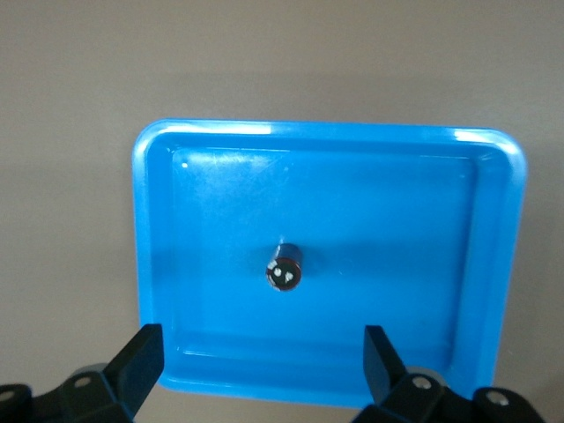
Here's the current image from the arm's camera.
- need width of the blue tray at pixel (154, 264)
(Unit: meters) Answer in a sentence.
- From the image, the width of the blue tray at pixel (154, 264) is estimated at 0.331 meters.
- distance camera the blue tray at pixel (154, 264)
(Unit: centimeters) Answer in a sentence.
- From the viewpoint of this photo, the blue tray at pixel (154, 264) is 31.9 centimeters away.
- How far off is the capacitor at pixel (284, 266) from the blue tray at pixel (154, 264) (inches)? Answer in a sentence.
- Between the blue tray at pixel (154, 264) and the capacitor at pixel (284, 266), the distance is 5.0 inches.
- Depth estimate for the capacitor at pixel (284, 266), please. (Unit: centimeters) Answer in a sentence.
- The depth of the capacitor at pixel (284, 266) is 28.0 centimeters.
